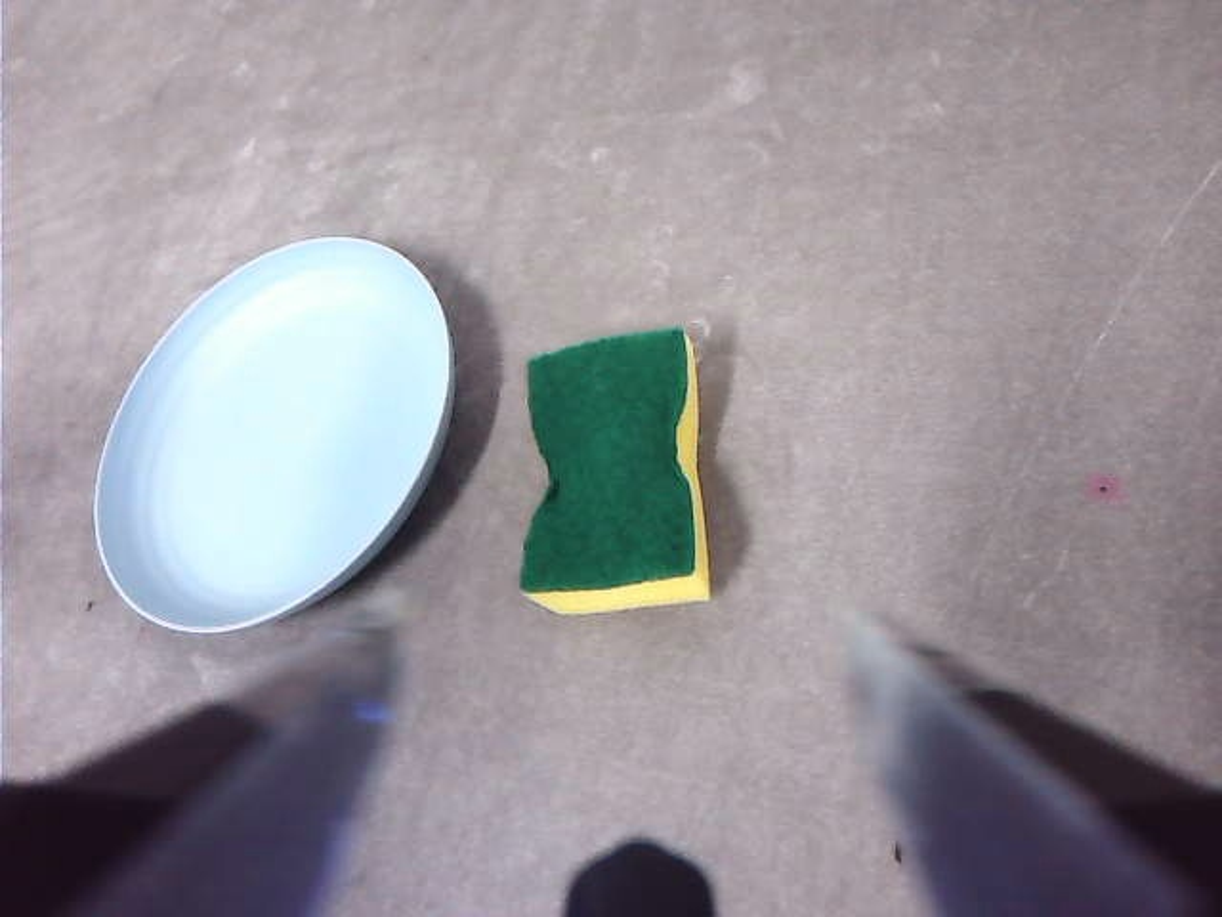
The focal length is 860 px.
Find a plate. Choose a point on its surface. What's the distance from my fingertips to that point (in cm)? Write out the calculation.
Where the fingertips would meet: at (625, 622), depth ≈ 13.4 cm
Plate: at (279, 432), depth ≈ 42.1 cm
Forward = object depth - fingertip depth = 42.1 - 13.4 = 28.7 cm
Right of the fingertips ≈ -16.9 cm
Down from the fingertips ≈ -3.7 cm
Distance = √(forward² + right² + down²) = √(28.7² + (-16.9)² + (-3.7)²) = 33.5 cm
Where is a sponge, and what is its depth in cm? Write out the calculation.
Location: (617, 469)
Edge pixels: (600, 339), (617, 610)
Apparent span = √((617 - 600)² + (610 - 339)²) = 272 px
Real span ≈ 10.3 cm
Distance from the camera = focal length × real span / apparent span = 860 × 10.3 / 272 = 32.6 cm
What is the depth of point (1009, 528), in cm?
28.5
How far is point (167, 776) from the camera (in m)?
0.079
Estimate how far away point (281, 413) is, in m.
0.425
